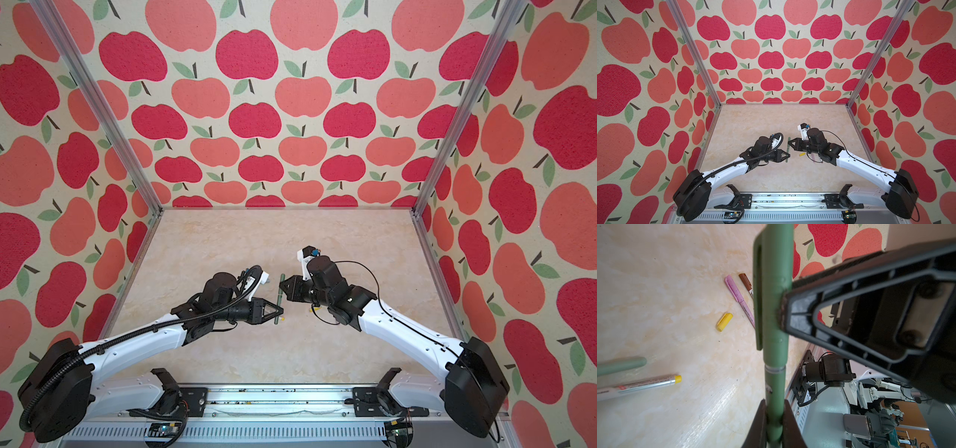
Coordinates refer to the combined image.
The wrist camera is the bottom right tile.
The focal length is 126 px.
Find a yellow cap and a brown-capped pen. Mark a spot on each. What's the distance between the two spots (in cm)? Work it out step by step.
Yellow cap: pixel (724, 321), depth ≈ 23.9 cm
Brown-capped pen: pixel (746, 283), depth ≈ 31.4 cm
Offset in the image plane ≈ 10.1 cm
Depth offset = 31.4 − 23.9 = 7.5 cm
Total distance = √(offset in the image plane² + depth offset²) = √(10.1² + 7.5²) = 12.6 cm
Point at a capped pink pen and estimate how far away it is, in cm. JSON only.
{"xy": [739, 300], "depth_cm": 28.4}
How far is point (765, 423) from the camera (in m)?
0.07
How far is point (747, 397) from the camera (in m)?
0.25
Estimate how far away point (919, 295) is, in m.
0.06
